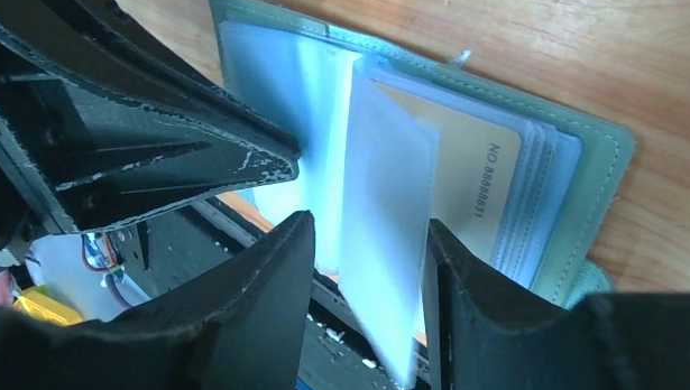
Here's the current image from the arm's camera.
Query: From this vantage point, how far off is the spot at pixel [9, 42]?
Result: 4.9 in
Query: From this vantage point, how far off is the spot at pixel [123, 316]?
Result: 2.9 in
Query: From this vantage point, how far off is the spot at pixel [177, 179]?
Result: 7.2 in
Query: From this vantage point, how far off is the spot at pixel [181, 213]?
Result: 12.7 in
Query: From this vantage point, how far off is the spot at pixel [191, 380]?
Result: 2.4 in
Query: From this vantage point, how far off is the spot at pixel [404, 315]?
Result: 6.8 in
